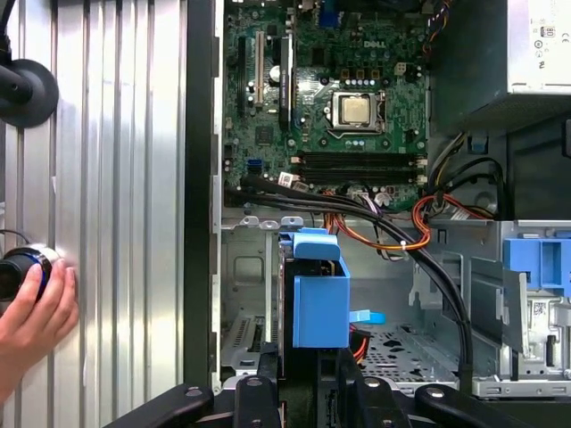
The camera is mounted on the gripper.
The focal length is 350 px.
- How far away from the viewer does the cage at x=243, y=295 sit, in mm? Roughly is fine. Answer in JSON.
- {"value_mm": 432}
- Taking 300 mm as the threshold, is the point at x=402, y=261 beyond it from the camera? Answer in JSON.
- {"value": true}
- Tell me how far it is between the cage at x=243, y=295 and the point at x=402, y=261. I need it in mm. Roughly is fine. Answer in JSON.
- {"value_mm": 203}
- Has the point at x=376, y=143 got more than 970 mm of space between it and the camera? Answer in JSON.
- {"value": false}
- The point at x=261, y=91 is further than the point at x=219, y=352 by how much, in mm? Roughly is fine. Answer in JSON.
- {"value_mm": 139}
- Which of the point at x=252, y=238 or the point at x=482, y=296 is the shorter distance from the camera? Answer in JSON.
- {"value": "point at x=482, y=296"}
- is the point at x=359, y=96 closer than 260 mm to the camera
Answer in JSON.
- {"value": false}
